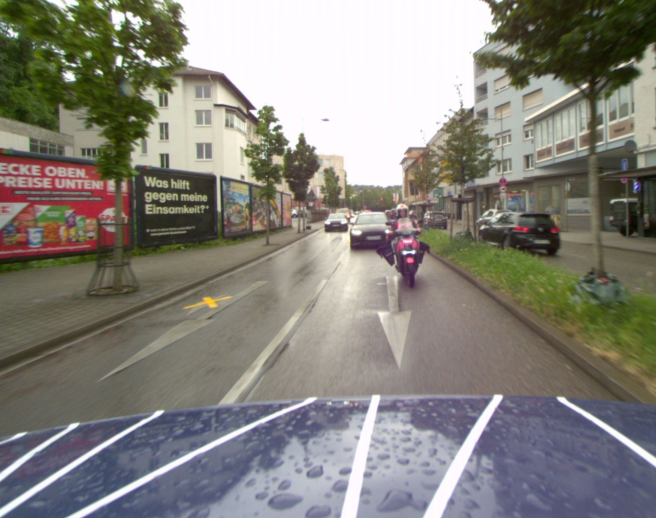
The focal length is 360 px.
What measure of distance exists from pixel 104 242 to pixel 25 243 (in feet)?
6.40

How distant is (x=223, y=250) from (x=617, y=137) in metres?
21.5

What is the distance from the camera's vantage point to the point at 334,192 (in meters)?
51.7

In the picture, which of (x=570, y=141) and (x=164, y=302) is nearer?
(x=164, y=302)

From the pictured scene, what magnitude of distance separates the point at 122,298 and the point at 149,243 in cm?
615

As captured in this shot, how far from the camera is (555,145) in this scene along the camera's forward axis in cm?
2375

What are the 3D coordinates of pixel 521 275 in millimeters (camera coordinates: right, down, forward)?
(3581, 307, 6285)

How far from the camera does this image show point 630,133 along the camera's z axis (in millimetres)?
16559

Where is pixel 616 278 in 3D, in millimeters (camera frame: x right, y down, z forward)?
(6858, 491, 7811)

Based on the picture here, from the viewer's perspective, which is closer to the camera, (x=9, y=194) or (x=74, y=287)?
(x=74, y=287)

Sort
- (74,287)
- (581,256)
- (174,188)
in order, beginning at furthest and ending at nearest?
1. (174,188)
2. (581,256)
3. (74,287)

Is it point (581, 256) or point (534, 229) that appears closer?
point (534, 229)

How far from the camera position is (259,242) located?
64.8 ft

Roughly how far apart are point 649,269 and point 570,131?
56.9ft

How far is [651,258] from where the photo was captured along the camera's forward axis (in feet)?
37.8

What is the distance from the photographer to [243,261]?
41.7 ft

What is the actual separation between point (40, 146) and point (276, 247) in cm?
4299

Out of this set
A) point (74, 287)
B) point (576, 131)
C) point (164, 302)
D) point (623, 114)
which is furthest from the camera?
point (576, 131)

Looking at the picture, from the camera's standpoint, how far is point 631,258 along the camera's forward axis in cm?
1143

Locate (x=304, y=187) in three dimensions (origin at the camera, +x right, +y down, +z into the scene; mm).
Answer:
(-1458, -5016, 25159)

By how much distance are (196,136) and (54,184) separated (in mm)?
37571

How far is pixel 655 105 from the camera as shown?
14138mm

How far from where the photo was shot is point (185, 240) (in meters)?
15.0
